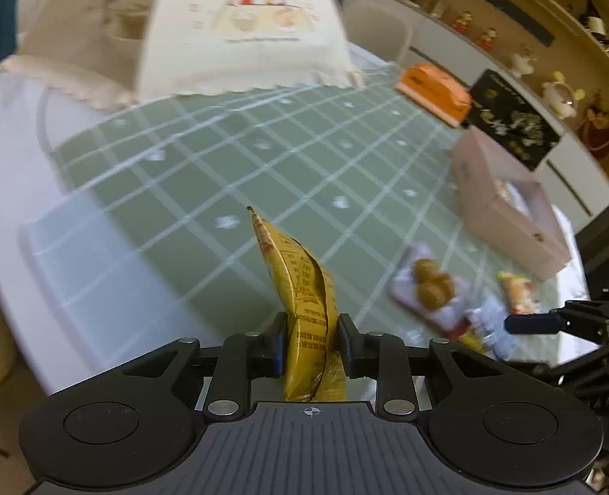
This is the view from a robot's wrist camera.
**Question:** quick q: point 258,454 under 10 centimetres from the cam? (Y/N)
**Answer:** Y.

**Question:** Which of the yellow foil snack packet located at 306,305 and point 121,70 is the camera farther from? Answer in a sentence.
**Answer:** In this photo, of the yellow foil snack packet located at 306,305 and point 121,70, the more distant one is point 121,70.

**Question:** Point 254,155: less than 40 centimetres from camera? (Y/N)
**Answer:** Y.

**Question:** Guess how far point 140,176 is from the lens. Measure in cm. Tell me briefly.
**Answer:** Point 140,176 is at a depth of 22.8 centimetres.

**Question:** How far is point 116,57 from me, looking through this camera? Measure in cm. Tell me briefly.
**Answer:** Point 116,57 has a depth from the camera of 26.1 centimetres.

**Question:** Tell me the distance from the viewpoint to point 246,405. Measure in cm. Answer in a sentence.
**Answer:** Relative to the camera, point 246,405 sits at a depth of 6.1 centimetres.

